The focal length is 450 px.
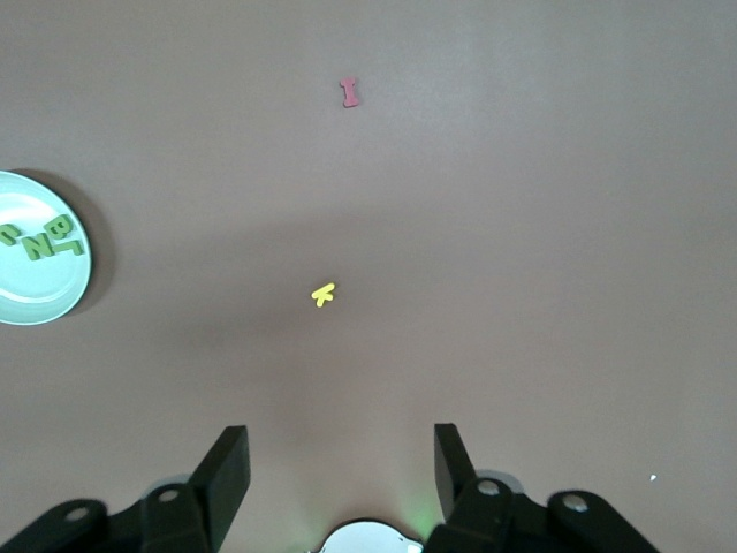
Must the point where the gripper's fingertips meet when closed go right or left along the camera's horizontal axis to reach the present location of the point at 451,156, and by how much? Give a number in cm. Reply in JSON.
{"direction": "right", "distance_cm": 10.6}

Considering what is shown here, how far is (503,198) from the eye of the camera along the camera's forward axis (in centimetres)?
53.8

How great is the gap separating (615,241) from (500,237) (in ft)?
0.471

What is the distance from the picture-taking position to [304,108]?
0.513 meters

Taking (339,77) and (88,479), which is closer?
(339,77)

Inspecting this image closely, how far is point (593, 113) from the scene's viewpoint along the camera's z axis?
1.669 feet

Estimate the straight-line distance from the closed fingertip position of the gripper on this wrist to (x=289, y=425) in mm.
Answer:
497

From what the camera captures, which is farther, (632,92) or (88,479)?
(88,479)

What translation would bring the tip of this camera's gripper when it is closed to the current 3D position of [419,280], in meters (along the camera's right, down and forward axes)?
(0.072, -0.057, 0.406)

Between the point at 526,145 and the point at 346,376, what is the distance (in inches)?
14.62

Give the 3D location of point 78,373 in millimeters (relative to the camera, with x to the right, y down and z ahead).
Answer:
(-401, 131, 605)

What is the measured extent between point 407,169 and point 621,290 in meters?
0.317

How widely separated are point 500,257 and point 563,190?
108mm

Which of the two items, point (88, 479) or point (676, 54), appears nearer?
point (676, 54)

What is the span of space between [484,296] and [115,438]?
21.66 inches

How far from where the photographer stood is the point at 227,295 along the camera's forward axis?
0.576 metres

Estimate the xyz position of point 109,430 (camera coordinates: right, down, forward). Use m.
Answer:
(-0.370, 0.215, 0.624)

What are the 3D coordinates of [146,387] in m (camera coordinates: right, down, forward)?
(-0.309, 0.151, 0.609)

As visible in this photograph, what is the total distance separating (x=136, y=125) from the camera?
1.712ft

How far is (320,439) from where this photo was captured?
2.077ft

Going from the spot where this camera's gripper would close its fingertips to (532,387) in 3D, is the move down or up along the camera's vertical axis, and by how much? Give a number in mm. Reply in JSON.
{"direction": "down", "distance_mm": 90}

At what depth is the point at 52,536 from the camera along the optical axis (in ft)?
0.312

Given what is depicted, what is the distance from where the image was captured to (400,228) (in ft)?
1.807

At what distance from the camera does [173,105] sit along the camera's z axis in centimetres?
51.5

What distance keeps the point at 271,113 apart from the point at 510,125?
10.93 inches
